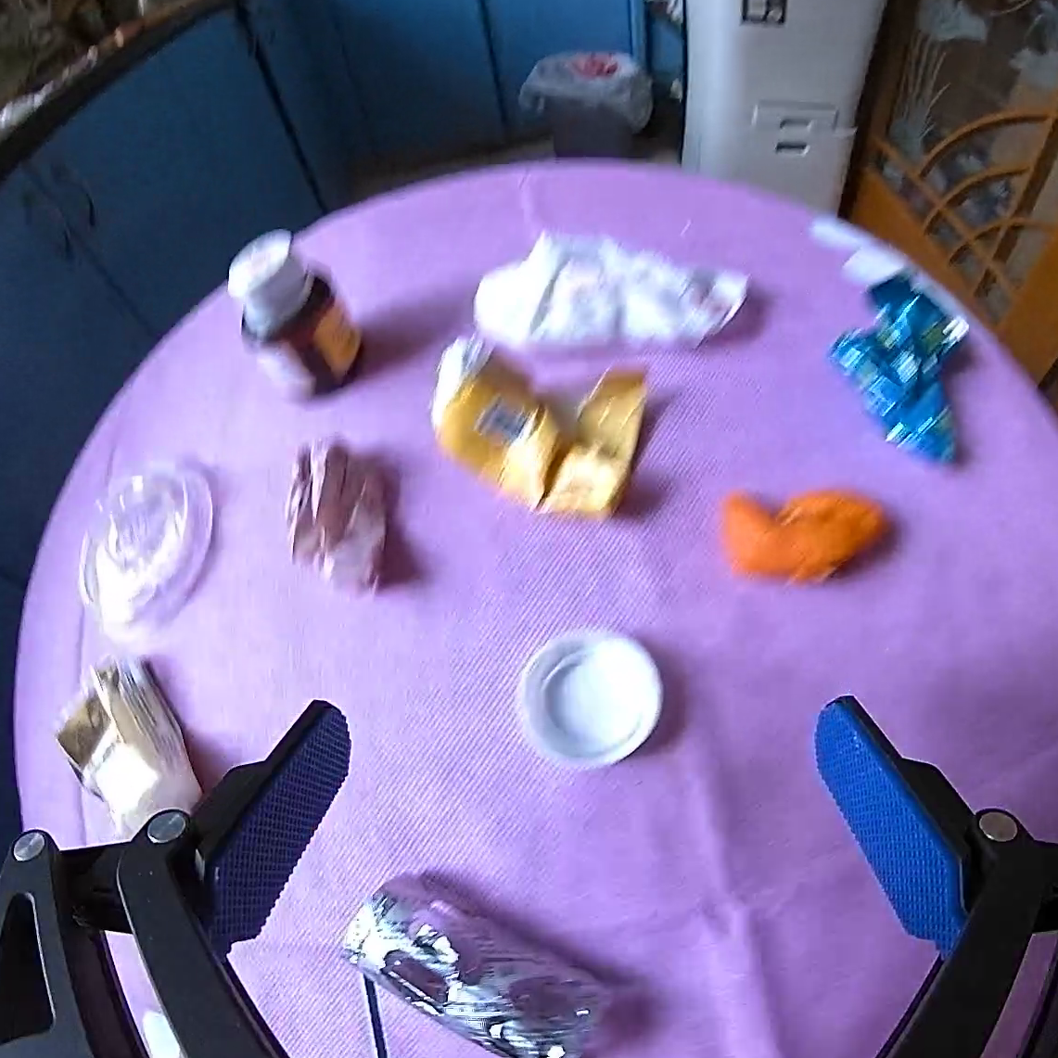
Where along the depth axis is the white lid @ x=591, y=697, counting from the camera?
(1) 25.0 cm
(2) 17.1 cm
2
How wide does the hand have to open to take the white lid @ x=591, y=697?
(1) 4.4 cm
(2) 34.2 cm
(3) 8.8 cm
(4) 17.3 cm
1
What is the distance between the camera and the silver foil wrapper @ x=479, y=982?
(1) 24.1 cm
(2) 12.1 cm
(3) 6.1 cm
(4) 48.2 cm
2
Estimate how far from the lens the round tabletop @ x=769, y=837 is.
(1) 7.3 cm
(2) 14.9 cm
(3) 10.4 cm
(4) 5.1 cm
2
